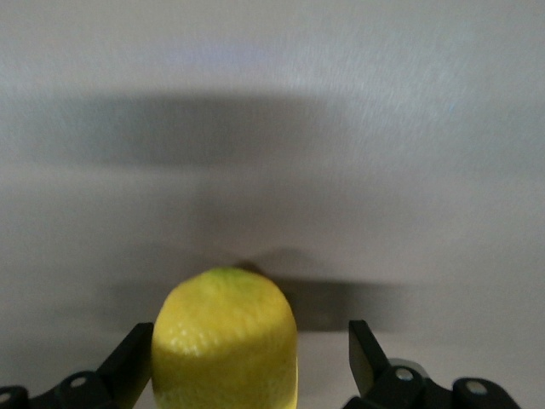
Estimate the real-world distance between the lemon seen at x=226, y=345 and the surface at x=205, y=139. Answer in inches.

Approximately 3.4 inches

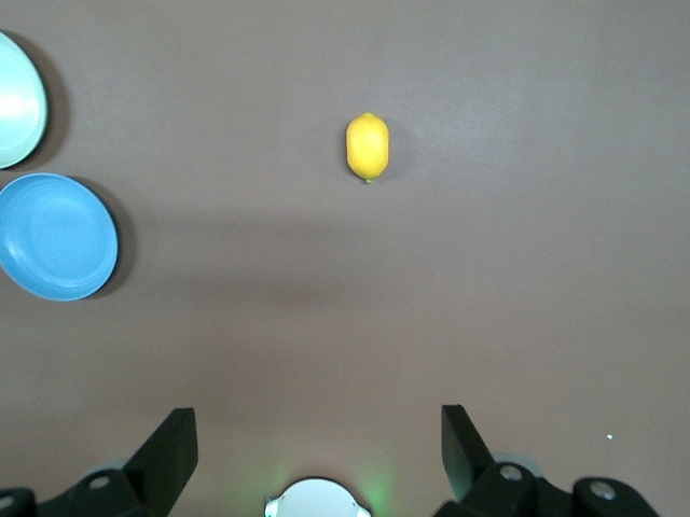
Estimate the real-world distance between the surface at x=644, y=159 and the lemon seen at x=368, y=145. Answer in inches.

Approximately 15.7 inches

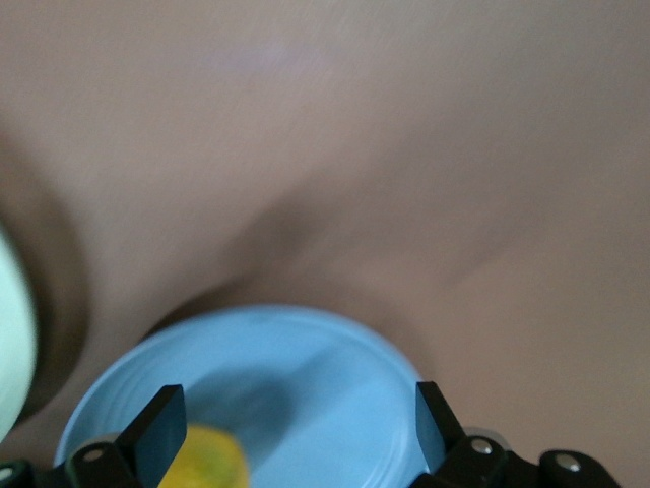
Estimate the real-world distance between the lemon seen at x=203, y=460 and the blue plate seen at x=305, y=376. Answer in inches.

Approximately 2.7 inches

